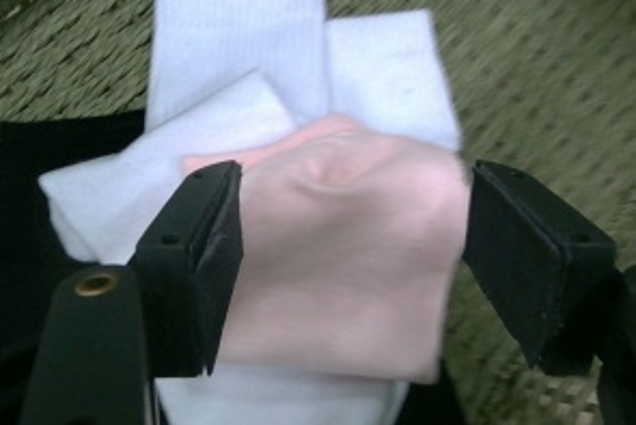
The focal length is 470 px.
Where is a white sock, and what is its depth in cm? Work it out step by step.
Location: (236, 29)
Endpoints: (154, 56), (322, 56)
Size in the image = 322 − 154 = 168 px
True size ≈ 6.7 cm
Distance = focal length × true size ÷ size in the image = 470 × 6.7 ÷ 168 = 18.7 cm
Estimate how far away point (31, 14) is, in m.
0.19
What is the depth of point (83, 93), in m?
0.19
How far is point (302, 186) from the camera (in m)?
0.12
